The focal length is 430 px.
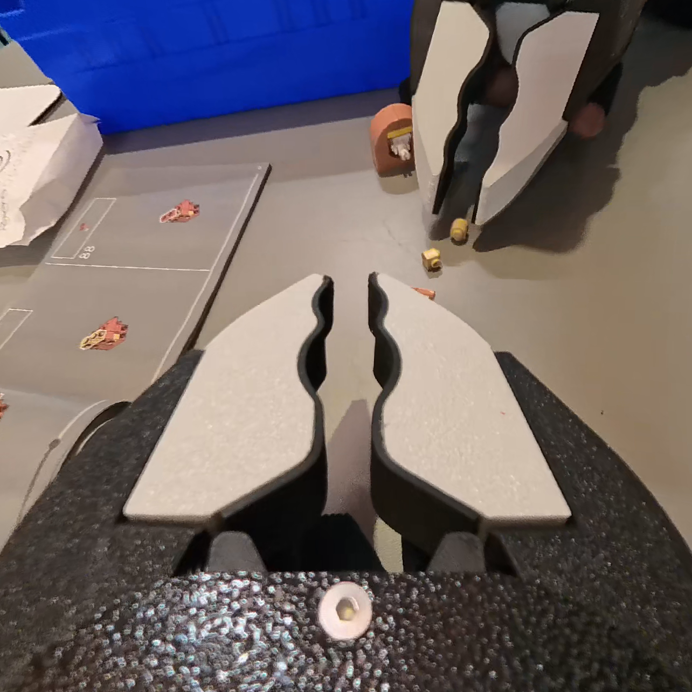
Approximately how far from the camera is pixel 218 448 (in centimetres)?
7.4

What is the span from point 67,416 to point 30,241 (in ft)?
0.62

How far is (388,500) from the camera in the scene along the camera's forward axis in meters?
0.07

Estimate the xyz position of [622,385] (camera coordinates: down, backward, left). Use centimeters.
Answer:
(1.5, -17.0, -10.8)

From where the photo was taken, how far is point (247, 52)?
0.28m

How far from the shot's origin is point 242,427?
0.255 feet

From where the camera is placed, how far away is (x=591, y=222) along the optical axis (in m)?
0.21

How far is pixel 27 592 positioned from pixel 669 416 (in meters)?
0.19

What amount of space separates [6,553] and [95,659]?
0.077 ft

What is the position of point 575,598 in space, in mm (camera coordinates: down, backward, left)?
(31, -56, -28)

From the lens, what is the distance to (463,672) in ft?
0.15

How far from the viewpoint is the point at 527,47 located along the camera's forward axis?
0.575ft

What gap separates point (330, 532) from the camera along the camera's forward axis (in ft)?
0.53

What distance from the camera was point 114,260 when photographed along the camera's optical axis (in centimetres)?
25.8

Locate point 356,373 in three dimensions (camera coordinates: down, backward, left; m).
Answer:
(0.011, -0.193, -0.005)

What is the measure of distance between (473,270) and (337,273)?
69mm
